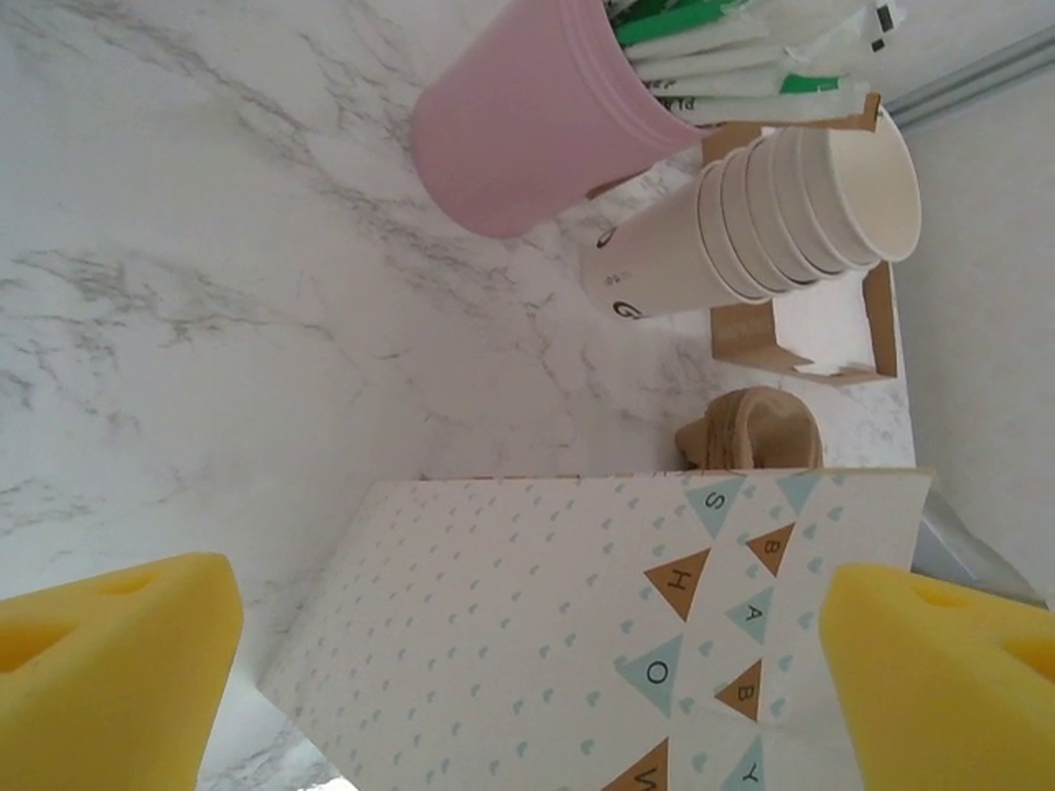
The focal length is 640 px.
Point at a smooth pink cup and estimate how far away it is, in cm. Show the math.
Pixel: (539, 116)
Edge pixels: (472, 45), (591, 190)
Size in the image = sqrt((591 - 472)**2 + (190 - 45)**2) = 188 px
Actual size ~ 9.7 cm
Distance = focal length * actual size / size in the image = 640 * 9.7 / 188 = 33.0 cm
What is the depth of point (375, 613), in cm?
24.9
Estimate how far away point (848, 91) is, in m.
0.244
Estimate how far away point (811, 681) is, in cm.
11.8
